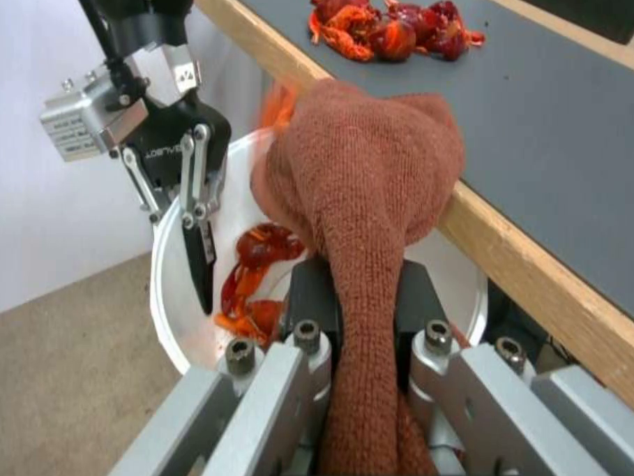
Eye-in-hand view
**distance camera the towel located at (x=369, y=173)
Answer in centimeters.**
roughly 11.9 centimeters

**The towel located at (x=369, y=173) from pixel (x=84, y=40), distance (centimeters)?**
roughly 85.9 centimeters

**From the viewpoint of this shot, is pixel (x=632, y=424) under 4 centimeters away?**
no

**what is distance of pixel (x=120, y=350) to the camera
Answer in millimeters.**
roughly 859 millimeters

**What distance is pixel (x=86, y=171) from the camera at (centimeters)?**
roughly 84.3 centimeters

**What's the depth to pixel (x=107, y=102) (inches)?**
roughly 7.6 inches

